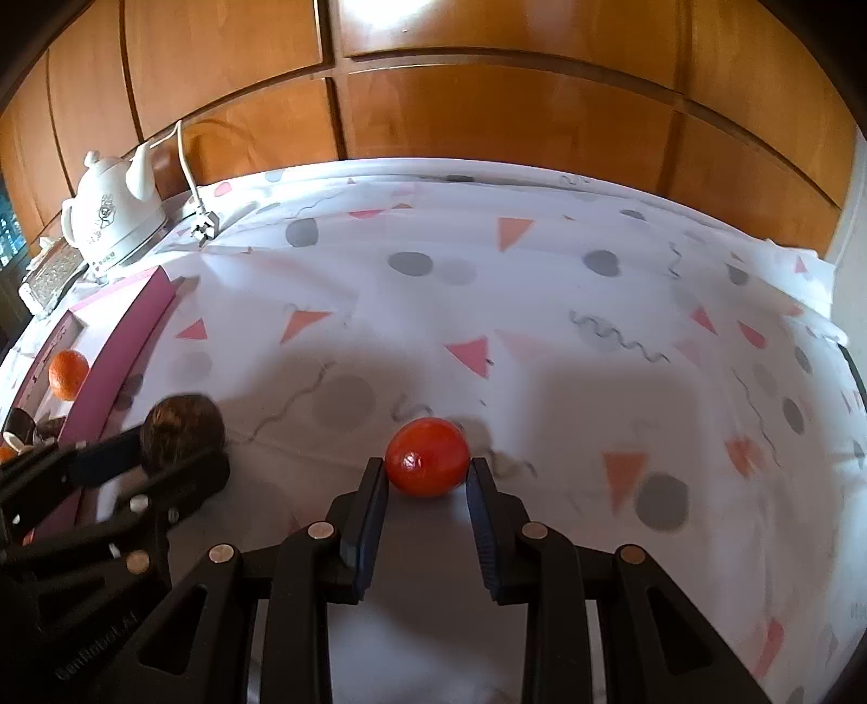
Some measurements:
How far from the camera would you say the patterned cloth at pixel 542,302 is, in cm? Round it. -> 19
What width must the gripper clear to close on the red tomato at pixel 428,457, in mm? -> 30
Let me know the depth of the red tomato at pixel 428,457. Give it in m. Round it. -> 0.11
